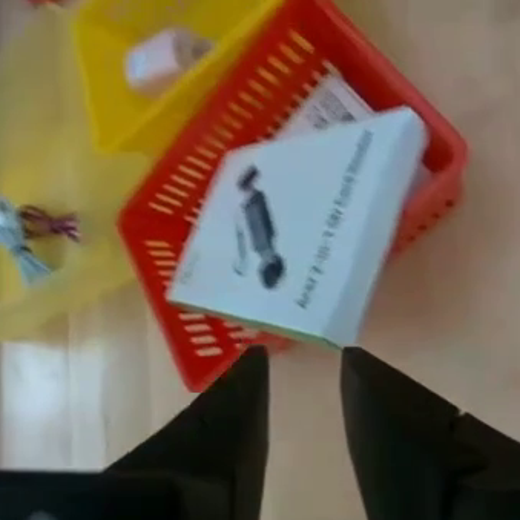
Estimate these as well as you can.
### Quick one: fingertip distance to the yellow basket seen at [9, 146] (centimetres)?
About 43.2 centimetres

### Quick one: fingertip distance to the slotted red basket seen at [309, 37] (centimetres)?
About 18.1 centimetres

